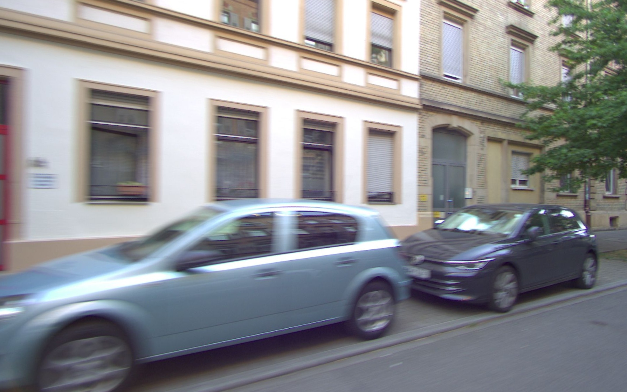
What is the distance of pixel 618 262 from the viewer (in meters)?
8.47

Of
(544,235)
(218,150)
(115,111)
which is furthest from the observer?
(218,150)

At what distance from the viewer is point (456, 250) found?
4750mm

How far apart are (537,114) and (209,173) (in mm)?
11379

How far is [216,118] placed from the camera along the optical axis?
8443 millimetres

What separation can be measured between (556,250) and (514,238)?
1088mm

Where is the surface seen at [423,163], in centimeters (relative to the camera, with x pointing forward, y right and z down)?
(1084, 348, -101)

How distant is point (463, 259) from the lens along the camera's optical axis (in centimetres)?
462

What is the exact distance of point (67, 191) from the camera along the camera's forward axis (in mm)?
6386

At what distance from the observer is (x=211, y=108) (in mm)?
7702

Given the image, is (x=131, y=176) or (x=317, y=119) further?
(x=317, y=119)

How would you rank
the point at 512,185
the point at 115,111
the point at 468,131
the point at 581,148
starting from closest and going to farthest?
the point at 115,111 < the point at 581,148 < the point at 468,131 < the point at 512,185

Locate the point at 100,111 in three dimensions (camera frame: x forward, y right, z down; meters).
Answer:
(7.24, -4.41, -1.68)

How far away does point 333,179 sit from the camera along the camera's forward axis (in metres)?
9.35

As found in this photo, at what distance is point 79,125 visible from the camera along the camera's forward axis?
254 inches

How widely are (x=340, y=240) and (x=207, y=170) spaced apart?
4828 mm

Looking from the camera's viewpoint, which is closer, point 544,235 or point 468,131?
point 544,235

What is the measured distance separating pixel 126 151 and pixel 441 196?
9.38 metres

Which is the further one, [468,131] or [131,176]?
[468,131]

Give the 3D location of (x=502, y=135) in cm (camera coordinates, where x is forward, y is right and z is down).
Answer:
(1289, 714, -219)

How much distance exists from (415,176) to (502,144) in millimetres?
4746

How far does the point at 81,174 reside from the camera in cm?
650

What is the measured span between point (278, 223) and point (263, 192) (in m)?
4.98
